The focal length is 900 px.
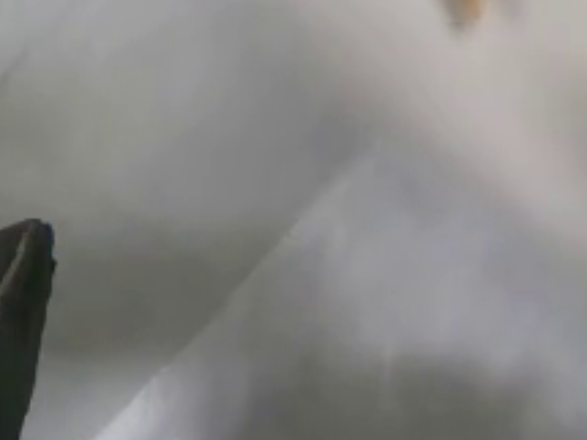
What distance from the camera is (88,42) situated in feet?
2.171

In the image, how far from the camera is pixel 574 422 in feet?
2.447

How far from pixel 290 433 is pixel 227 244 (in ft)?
0.641

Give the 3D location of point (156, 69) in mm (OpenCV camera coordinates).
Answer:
(-105, -116, 709)

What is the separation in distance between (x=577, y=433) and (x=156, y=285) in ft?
1.338

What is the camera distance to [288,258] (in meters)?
0.937

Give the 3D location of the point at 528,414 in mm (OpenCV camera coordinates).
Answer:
(207, 170, 767)

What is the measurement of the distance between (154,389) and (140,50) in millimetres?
420

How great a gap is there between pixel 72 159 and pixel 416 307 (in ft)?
1.152

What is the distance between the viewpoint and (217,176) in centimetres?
81.6

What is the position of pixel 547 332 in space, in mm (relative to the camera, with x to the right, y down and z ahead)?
(228, 101, 787)

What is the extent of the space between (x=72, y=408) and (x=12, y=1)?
455 millimetres

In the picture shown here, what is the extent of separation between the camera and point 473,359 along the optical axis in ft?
2.666

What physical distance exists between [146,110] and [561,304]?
401mm

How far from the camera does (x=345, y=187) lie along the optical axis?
3.011 feet

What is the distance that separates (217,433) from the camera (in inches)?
36.15

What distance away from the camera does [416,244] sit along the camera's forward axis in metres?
0.882

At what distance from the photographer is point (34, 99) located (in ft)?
2.194
